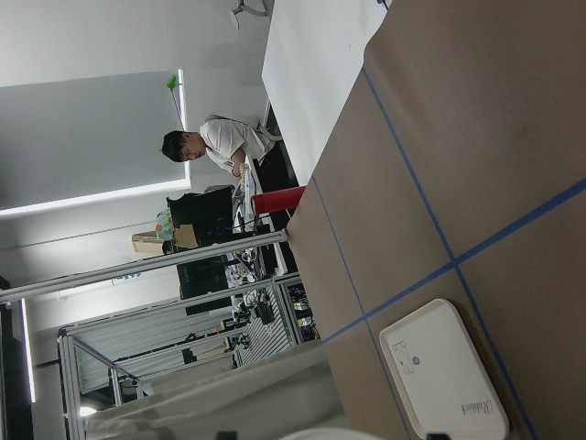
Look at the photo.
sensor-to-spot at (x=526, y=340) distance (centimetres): 55
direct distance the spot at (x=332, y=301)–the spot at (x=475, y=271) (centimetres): 63
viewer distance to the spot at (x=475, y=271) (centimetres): 61
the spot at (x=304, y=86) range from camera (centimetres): 135
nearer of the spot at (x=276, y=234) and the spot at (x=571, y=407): spot at (x=571, y=407)
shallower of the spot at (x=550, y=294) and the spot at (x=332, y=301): spot at (x=550, y=294)
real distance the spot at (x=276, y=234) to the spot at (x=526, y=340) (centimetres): 99
